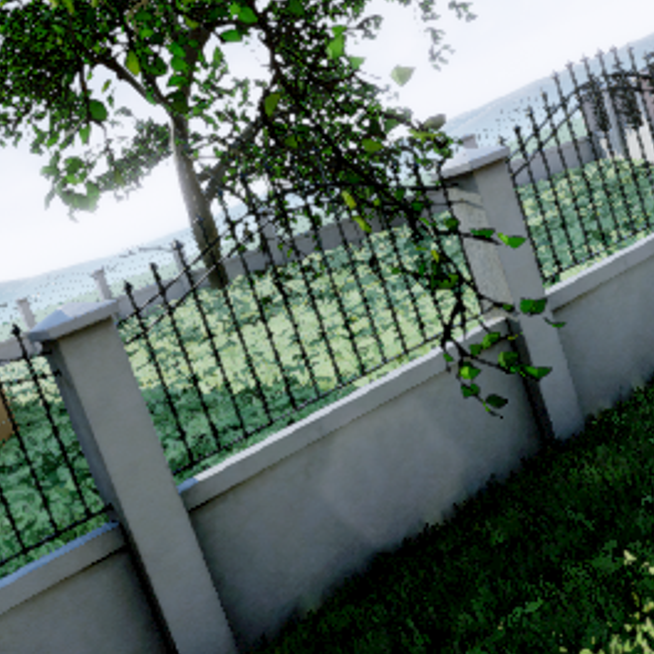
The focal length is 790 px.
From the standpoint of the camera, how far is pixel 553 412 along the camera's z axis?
23.1 ft

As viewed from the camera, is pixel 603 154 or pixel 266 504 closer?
pixel 266 504

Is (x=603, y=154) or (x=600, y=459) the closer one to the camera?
(x=600, y=459)

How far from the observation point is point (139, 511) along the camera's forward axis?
15.6 ft

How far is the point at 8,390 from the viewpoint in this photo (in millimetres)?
20596

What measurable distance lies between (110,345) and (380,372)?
570 cm

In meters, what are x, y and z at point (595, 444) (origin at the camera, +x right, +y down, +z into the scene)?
(2.04, 0.95, 6.85)

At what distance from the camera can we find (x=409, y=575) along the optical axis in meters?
5.53

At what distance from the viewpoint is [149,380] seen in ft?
49.0

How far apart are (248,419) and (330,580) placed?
4.26m

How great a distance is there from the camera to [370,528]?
598cm

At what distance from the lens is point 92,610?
183 inches

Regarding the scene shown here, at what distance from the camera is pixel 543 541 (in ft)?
18.1

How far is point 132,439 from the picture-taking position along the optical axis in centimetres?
474

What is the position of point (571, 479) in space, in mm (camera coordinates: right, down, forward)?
(1718, 1139, 6331)

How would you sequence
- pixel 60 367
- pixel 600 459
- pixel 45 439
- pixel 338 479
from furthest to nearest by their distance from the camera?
pixel 45 439
pixel 600 459
pixel 338 479
pixel 60 367

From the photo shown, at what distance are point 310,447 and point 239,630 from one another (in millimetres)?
1340

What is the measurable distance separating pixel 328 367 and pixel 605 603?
22.3 feet

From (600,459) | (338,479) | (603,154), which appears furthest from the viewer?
(603,154)

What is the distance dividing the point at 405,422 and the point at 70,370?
2734 millimetres

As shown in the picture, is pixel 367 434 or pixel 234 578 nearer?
pixel 234 578

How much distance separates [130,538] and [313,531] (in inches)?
56.5

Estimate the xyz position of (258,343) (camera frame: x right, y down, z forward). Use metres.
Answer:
(-1.45, 0.33, 15.51)
